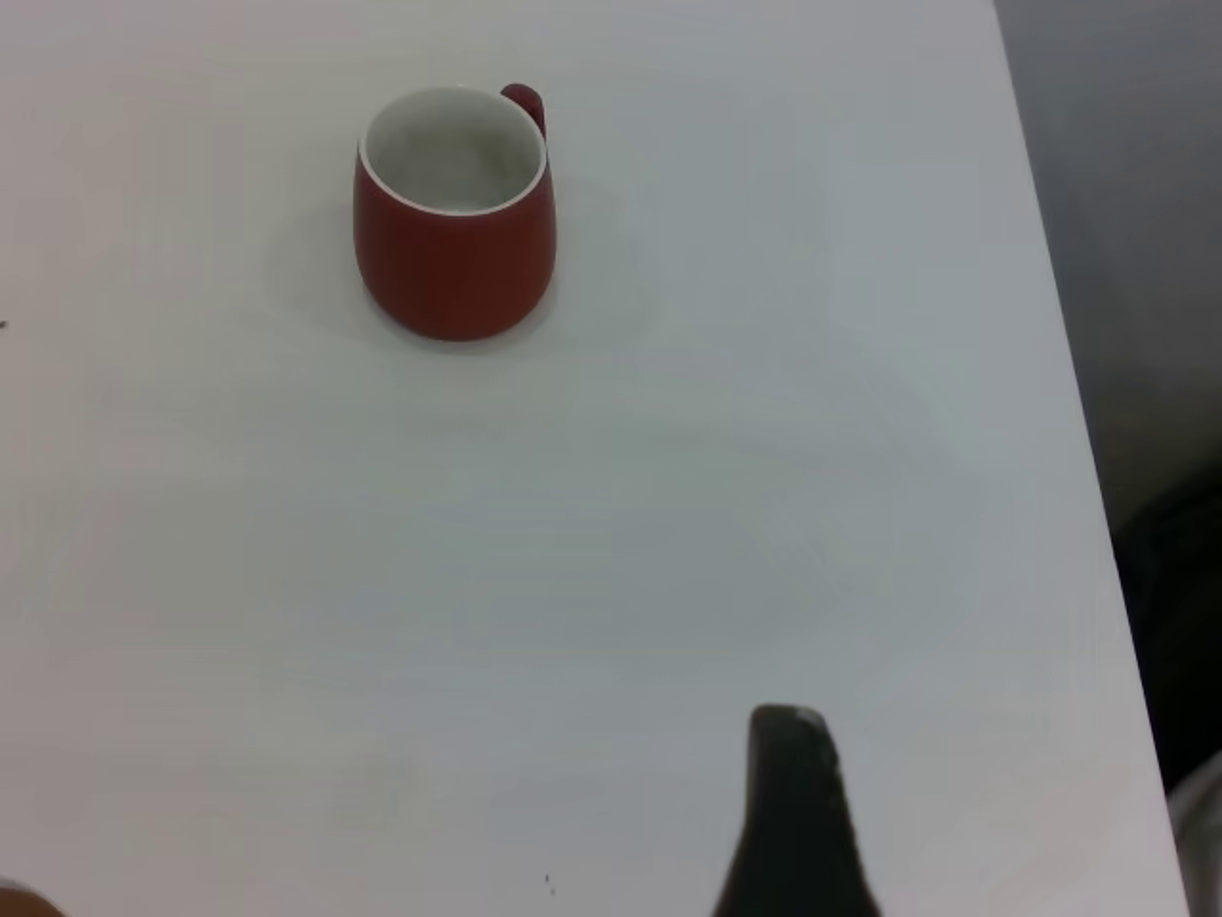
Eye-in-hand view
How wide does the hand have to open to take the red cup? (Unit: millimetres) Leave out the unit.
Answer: 91
